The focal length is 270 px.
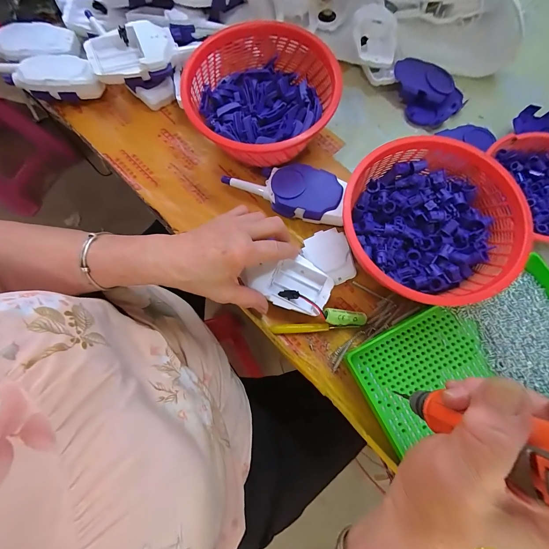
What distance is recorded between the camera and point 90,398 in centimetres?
18.6

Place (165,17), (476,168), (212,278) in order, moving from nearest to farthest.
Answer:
1. (212,278)
2. (476,168)
3. (165,17)

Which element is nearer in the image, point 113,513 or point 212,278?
point 113,513

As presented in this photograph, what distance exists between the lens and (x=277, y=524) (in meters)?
0.37

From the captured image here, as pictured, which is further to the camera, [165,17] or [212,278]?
[165,17]

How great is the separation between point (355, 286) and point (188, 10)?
43.2cm

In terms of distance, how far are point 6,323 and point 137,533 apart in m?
0.15

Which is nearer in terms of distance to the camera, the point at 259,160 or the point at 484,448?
the point at 484,448

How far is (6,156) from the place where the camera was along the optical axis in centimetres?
134.9

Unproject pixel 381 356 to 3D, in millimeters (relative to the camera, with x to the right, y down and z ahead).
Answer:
(121, 92, 309)

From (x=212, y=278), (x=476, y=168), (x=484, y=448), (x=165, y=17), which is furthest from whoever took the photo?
(x=165, y=17)

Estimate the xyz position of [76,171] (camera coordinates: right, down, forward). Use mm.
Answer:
(-749, -391, 1039)

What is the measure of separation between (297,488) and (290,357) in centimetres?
21.9

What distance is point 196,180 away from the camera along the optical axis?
37.4cm

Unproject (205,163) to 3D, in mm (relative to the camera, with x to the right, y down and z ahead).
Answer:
(-97, -154, 383)

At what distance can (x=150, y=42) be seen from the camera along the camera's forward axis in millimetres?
352

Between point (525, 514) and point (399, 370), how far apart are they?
176 millimetres

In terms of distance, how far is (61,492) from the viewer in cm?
14.8

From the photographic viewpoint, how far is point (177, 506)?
6.91 inches

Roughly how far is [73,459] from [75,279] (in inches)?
6.78

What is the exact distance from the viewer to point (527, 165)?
341 millimetres

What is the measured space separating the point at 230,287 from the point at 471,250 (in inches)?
10.41

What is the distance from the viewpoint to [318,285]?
1.068 ft
